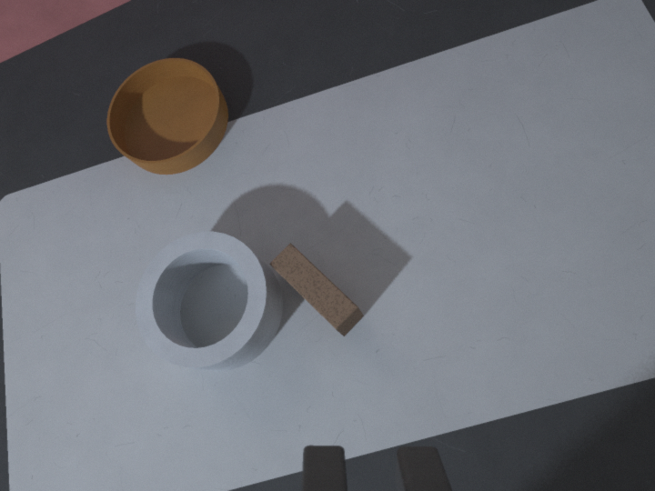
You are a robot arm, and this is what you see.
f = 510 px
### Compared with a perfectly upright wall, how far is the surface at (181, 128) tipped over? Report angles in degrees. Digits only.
90

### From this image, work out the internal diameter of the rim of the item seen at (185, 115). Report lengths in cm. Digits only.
10.4

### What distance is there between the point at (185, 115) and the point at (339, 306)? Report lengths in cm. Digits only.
25.3

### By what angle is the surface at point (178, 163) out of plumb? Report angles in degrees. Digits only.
1

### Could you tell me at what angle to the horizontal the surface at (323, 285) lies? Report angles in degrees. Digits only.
0

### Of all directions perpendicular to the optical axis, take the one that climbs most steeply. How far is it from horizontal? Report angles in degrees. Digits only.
20

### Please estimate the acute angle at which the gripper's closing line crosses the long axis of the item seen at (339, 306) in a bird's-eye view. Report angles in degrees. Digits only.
44

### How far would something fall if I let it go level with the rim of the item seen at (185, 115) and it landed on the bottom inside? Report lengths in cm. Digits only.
2.4

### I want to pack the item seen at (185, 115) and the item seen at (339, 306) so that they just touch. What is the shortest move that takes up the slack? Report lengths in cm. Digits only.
13.4

